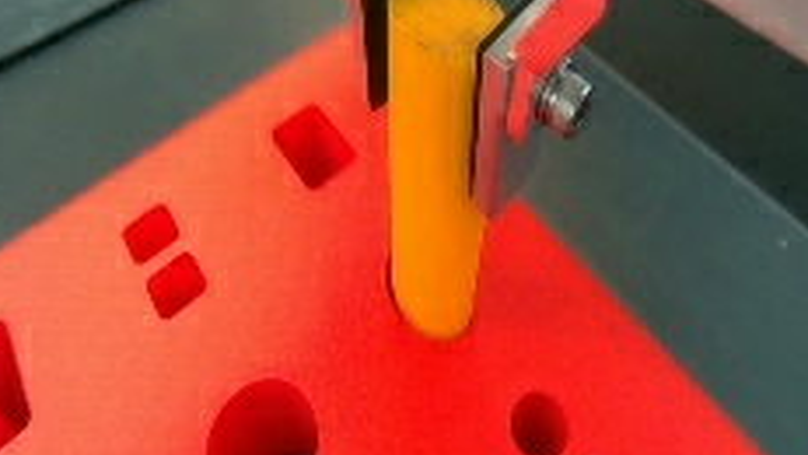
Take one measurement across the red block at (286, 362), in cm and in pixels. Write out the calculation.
Actual span ~ 22.5 cm
Edge pixels: (19, 362), (673, 362)
Span in pixels = 673 - 19 = 654 px
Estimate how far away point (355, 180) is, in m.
0.225
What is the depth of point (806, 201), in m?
0.265
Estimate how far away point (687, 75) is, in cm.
29.5
